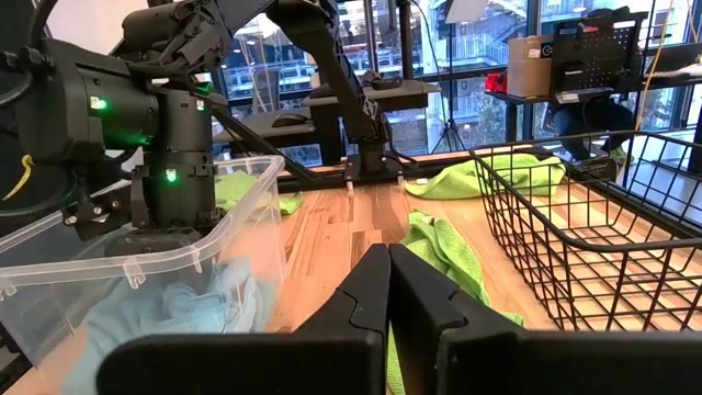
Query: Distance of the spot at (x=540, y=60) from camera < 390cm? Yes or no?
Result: Yes
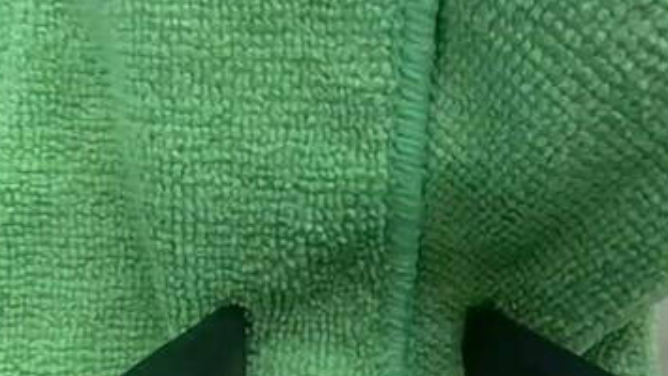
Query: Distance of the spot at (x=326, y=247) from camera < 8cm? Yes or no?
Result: No
